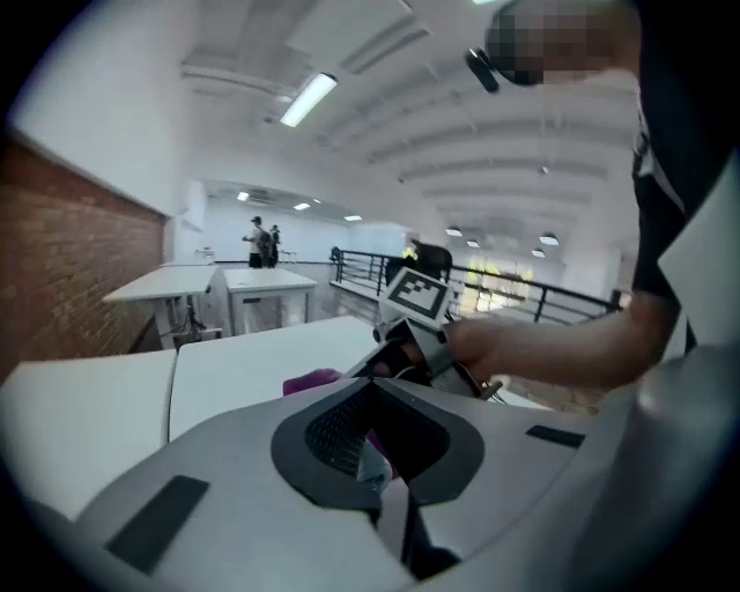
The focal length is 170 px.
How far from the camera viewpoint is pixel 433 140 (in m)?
2.65

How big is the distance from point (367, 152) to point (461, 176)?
2430 millimetres

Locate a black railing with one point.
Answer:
(545, 303)

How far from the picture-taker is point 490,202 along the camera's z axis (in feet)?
14.09

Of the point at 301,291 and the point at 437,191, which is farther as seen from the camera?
the point at 437,191

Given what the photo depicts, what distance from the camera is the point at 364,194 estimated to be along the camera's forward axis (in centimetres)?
416.2

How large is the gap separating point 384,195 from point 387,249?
1.65 metres

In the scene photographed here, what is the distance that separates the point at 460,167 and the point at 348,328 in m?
4.71

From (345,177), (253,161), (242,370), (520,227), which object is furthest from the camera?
(520,227)

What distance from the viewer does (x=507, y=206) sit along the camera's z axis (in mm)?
4127

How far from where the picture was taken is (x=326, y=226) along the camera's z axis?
5606 mm

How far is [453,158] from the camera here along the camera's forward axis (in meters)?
3.10

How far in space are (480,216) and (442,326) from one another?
22.445ft

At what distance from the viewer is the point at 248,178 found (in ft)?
8.00

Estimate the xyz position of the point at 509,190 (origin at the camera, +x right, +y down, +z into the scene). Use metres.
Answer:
(3.802, -2.810, 3.531)

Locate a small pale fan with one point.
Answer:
(370,466)

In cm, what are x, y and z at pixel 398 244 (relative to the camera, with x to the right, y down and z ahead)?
(97.4, -161.0, 548.6)

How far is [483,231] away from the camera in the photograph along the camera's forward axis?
5.09m

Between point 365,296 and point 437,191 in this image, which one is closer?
point 365,296

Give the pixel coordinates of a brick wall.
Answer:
[81,253]
